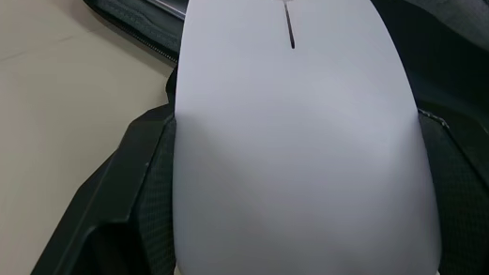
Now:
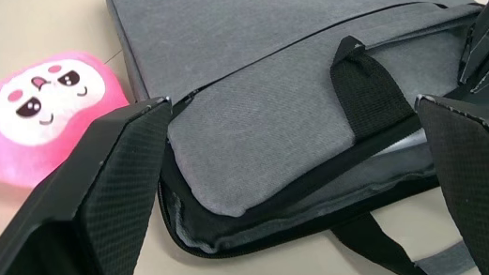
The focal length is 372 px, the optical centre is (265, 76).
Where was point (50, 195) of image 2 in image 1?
on the gripper
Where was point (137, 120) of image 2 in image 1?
on the gripper
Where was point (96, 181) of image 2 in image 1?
on the gripper
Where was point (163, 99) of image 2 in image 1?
on the gripper
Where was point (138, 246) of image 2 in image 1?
on the gripper
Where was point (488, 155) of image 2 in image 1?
on the gripper
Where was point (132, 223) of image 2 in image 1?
on the gripper
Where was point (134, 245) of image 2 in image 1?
on the gripper
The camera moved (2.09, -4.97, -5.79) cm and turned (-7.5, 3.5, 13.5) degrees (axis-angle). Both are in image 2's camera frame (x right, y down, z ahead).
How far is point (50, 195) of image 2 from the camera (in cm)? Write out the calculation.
In image 1: it moves with the camera, so can't triangulate
Depth by eye ≈ 5.9 cm
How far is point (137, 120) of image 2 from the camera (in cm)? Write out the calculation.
In image 1: it moves with the camera, so can't triangulate
Depth by eye ≈ 7.9 cm
